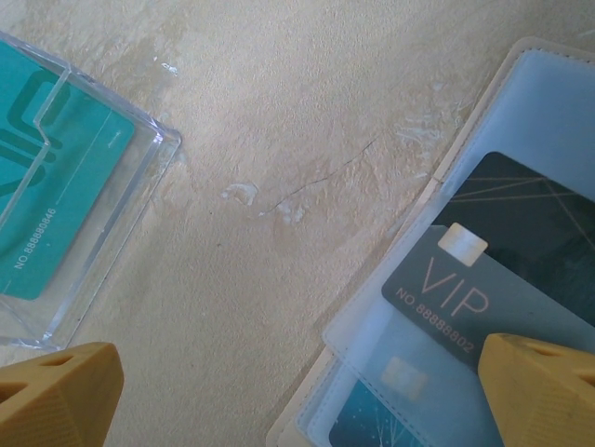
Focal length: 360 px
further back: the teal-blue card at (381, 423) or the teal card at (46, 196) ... teal card
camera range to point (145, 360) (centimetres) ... 14
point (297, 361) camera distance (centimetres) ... 12
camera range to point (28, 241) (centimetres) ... 15
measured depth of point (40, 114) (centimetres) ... 13
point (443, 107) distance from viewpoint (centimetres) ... 13
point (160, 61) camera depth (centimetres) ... 18
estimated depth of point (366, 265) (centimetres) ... 12
